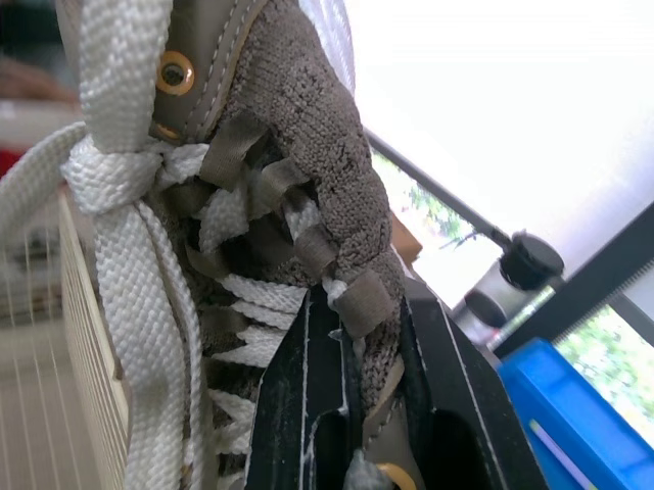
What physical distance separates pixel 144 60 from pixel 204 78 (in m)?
0.01

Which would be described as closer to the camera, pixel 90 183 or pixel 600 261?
pixel 90 183

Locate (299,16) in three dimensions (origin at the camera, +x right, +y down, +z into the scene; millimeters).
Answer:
(-5, -43, 74)

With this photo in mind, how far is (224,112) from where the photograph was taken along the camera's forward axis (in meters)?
0.08

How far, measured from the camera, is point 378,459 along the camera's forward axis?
0.222 ft

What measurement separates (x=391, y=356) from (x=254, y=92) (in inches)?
2.15

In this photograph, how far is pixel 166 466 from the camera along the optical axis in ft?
0.28

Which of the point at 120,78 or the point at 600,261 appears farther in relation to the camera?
the point at 600,261

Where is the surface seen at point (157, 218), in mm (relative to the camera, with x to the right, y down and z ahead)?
(-33, -6, 79)

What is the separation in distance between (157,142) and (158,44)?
0.063 feet

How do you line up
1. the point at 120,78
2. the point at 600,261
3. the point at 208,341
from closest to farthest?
the point at 120,78, the point at 208,341, the point at 600,261

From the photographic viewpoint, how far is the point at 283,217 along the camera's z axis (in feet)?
0.27

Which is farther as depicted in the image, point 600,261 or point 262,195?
point 600,261

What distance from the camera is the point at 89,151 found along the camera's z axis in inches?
2.88

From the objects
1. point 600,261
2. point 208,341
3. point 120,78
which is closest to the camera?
point 120,78

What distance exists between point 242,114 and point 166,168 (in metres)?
0.02

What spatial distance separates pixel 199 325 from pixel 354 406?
0.04 metres

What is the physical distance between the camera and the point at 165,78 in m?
0.07

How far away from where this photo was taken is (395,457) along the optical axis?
6.8 centimetres

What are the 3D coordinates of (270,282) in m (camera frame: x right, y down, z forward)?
(-0.013, 0.008, 0.095)

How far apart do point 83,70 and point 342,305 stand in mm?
58

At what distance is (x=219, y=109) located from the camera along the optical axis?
0.08 meters

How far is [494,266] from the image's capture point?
0.54 meters
